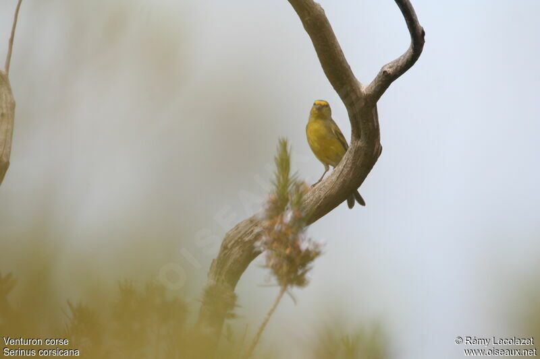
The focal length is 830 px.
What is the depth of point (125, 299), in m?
0.344
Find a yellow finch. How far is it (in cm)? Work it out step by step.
Location: (327, 141)
Opposite edges: (314, 102), (352, 207)
Apparent size = √((352 - 314)² + (207 - 102)²) = 112 px
Real size ≈ 10.8 cm
Distance from the camera = focal length · real size / apparent size = 830 · 10.8 / 112 = 80.0 cm
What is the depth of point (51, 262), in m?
0.344
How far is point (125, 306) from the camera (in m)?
0.344
